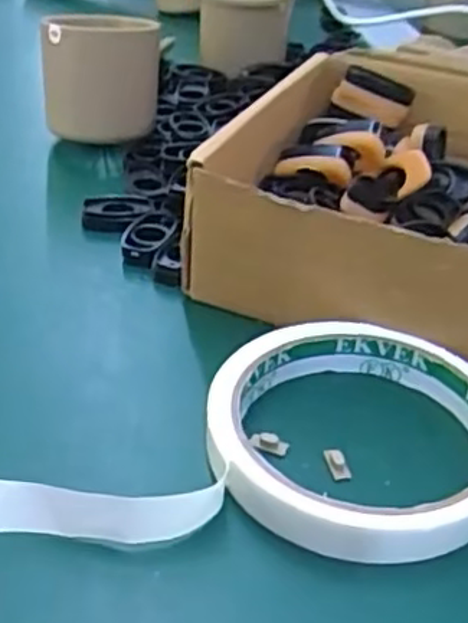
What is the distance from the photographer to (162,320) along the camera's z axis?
318mm

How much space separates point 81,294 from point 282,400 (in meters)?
0.094

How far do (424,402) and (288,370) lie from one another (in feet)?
0.157

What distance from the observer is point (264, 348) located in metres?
0.278

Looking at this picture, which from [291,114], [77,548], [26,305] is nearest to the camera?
[77,548]

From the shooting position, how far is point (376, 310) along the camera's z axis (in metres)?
0.293

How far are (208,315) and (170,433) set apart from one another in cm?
7.1

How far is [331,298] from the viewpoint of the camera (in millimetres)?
297

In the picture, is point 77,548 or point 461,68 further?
point 461,68

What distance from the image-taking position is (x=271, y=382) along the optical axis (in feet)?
0.928

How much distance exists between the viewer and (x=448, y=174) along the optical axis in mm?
364

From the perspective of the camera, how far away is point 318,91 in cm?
37.6

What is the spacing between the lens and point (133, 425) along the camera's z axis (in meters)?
0.267

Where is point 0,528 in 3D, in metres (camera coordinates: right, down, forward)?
(-0.065, 0.061, 0.226)

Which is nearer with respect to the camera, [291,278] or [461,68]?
[291,278]

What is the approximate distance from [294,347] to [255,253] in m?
0.037

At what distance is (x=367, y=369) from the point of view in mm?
292

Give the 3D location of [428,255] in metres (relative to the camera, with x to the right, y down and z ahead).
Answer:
(0.062, -0.017, 0.271)

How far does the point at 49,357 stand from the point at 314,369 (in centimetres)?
9.5

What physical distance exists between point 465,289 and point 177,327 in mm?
105

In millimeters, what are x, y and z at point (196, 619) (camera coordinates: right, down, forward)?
(-10, 79, 207)

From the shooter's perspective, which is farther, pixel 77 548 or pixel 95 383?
pixel 95 383

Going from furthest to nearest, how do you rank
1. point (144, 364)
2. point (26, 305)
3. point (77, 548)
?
point (26, 305) > point (144, 364) > point (77, 548)
